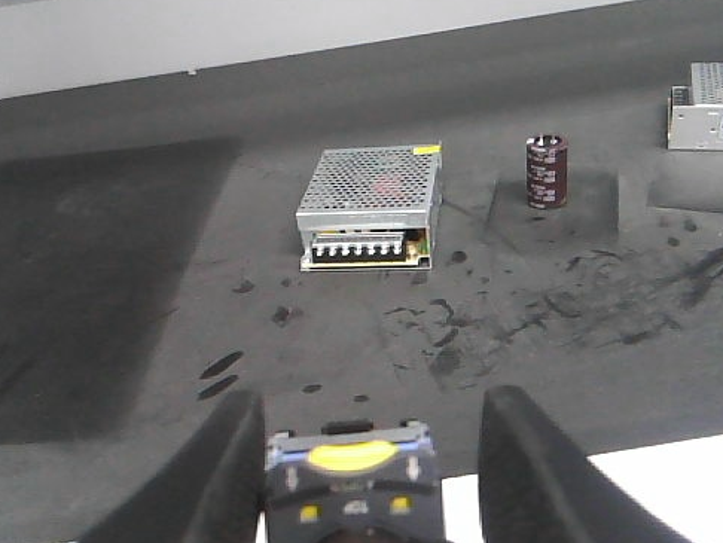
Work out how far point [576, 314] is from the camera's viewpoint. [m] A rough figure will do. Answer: 0.46 meters from the camera.
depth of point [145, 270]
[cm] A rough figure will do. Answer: Point [145, 270] sits about 57 centimeters away.
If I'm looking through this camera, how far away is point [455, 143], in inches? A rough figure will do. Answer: Depth: 27 inches.
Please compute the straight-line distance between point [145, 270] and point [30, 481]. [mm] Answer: 202 millimeters or so.
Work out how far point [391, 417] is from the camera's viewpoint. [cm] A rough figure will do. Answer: 41 centimeters or so.
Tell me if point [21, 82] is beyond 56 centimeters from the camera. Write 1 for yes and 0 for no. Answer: 1
